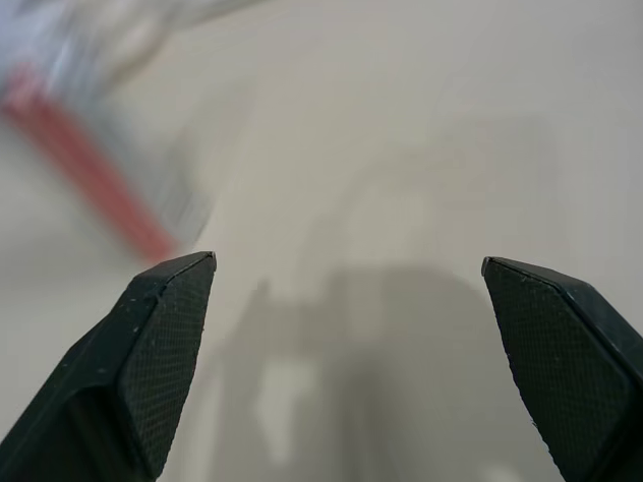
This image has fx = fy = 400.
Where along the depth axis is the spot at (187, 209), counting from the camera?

213 millimetres.

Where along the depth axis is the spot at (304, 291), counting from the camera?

161 millimetres.

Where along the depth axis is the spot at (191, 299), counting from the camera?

86 millimetres.

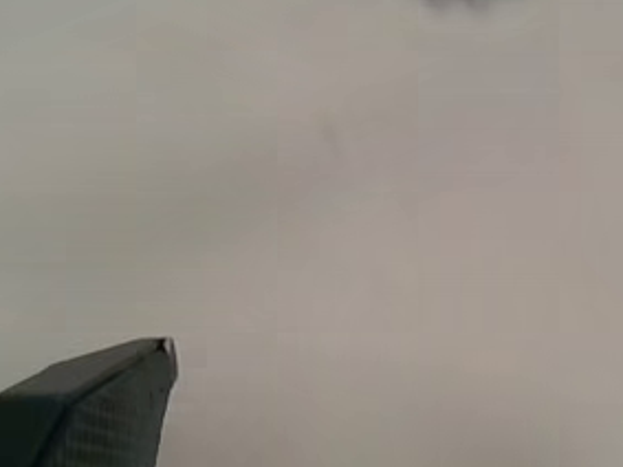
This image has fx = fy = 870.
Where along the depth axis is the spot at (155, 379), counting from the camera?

98 millimetres.

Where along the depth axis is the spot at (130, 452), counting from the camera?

88 millimetres.

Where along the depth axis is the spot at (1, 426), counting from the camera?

75 millimetres.

